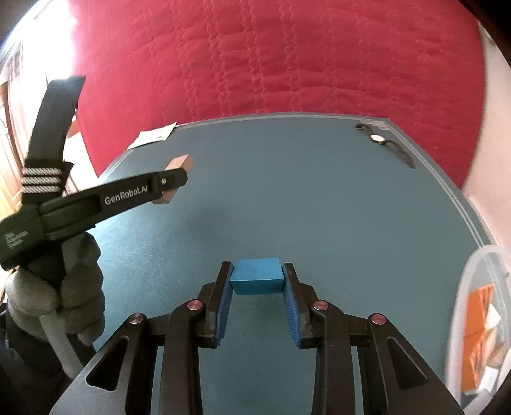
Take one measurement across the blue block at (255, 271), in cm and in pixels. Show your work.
Physical span ~ 2.2 cm
Edge pixels: (255, 258), (257, 295)
Span in the image = sqrt((257 - 255)**2 + (295 - 258)**2) = 37 px
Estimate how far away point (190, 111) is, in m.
0.50
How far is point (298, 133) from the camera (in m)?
0.36
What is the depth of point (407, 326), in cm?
10.5
